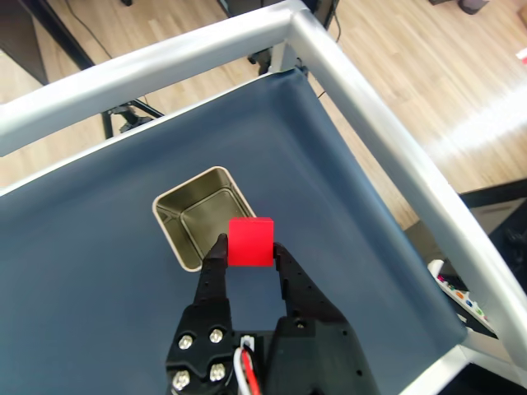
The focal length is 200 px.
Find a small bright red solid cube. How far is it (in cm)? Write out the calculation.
Position in the image: (251, 234)
Opposite edges: (228, 241), (272, 241)
Size in the image = 272 - 228 = 44 px
Physical size ≈ 3.2 cm
Depth = focal length × physical size / size in the image = 200 × 3.2 / 44 = 14.5 cm
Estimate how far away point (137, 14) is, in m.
1.236
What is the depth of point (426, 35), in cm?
135.8
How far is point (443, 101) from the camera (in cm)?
120.9
